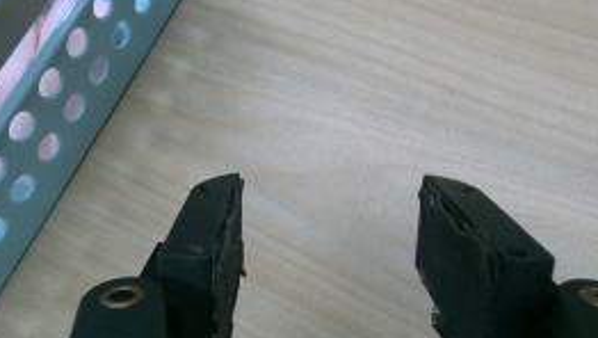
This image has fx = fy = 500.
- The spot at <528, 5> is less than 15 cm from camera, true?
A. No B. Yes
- A
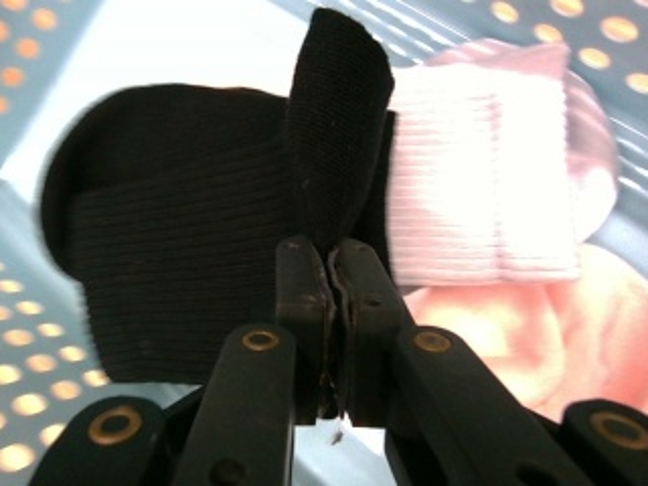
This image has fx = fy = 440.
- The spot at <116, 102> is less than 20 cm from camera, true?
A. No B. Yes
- B
